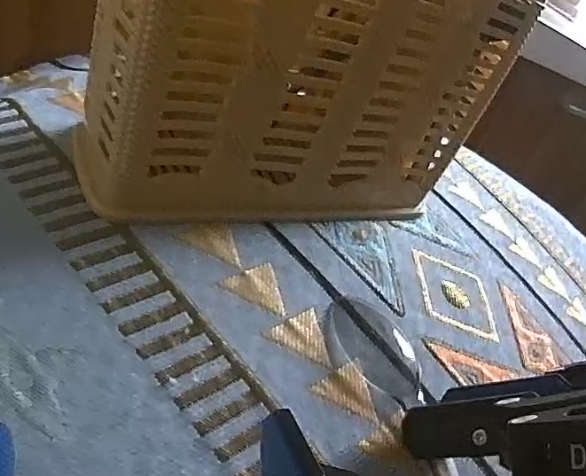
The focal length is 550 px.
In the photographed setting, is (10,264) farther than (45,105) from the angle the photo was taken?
No

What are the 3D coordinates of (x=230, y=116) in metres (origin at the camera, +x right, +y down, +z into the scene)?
(-0.021, -0.044, 0.194)

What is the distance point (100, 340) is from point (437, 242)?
0.619 feet

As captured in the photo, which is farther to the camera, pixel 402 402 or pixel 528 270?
pixel 528 270

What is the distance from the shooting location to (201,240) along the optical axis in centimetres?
21.8

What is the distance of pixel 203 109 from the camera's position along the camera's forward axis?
0.19m

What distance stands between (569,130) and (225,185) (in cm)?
71.3

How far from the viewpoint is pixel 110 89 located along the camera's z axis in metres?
0.18

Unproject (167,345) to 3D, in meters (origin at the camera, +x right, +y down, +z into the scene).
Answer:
(-0.041, 0.036, 0.176)

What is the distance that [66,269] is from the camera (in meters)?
0.18

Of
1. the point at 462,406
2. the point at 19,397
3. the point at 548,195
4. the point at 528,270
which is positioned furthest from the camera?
the point at 548,195

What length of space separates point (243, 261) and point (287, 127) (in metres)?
0.06

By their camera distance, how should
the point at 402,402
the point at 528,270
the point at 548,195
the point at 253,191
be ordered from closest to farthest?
1. the point at 402,402
2. the point at 253,191
3. the point at 528,270
4. the point at 548,195

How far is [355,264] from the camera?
0.25 meters

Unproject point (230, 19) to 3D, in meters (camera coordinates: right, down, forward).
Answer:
(-0.017, -0.069, 0.164)

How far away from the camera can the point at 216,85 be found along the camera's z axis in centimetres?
18.1

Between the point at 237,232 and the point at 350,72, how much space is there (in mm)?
82

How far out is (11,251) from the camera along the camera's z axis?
0.18 meters

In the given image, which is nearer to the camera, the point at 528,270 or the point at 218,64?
the point at 218,64

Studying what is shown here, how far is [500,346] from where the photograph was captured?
251mm

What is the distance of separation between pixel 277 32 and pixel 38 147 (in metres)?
0.12

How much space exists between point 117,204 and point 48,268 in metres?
0.04

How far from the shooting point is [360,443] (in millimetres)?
179
